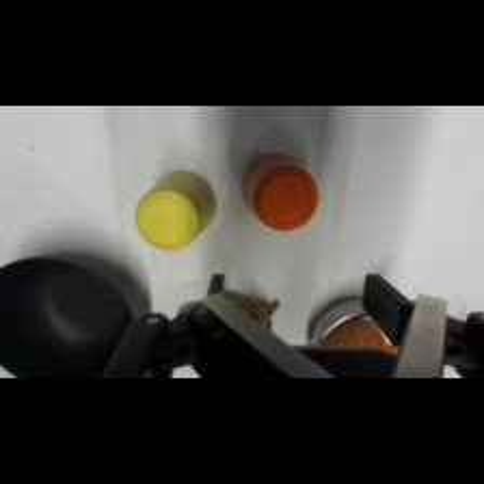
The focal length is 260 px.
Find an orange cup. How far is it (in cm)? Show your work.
Pixel: (277, 189)
Edges: (257, 216), (304, 168)
Size in the image = √((304 - 257)² + (216 - 168)²) = 67 px
Physical size ≈ 5.6 cm
Distance = focal length × physical size / size in the image = 260 × 5.6 / 67 = 21.7 cm
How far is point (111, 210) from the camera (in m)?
0.311
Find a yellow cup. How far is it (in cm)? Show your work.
Pixel: (180, 206)
Edges: (153, 187), (197, 232)
Size in the image = √((197 - 153)² + (232 - 187)²) = 63 px
Physical size ≈ 5.5 cm
Distance = focal length × physical size / size in the image = 260 × 5.5 / 63 = 22.7 cm
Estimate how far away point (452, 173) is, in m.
0.305
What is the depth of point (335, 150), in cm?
29.4
